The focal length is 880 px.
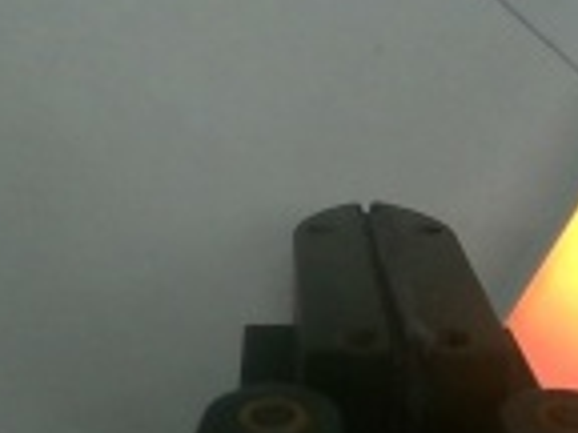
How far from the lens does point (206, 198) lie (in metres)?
0.121

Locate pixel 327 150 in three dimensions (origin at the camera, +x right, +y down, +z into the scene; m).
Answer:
(0.005, -0.009, 0.121)

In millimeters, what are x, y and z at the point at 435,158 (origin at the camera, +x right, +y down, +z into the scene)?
(20, -8, 119)

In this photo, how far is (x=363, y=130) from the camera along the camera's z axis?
12.1 cm

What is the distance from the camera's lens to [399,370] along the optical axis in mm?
77

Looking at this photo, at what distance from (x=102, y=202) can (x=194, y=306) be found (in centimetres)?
2.0

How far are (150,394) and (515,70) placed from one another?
6.6 centimetres

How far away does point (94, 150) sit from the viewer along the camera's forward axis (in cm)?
12.5

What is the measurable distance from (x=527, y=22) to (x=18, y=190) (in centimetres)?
7.6

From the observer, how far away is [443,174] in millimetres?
118

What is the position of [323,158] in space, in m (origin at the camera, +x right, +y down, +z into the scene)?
(0.005, -0.008, 0.121)

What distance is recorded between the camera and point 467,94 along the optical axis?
0.120 metres

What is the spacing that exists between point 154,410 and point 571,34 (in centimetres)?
7.7

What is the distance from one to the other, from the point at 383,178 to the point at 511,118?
0.063ft

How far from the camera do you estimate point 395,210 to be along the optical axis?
0.118 meters

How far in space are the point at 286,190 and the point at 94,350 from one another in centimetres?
3.4

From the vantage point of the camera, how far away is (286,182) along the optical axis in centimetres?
12.1

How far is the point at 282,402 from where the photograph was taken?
0.073 meters

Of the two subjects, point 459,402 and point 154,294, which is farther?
point 154,294

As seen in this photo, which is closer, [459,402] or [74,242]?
[459,402]
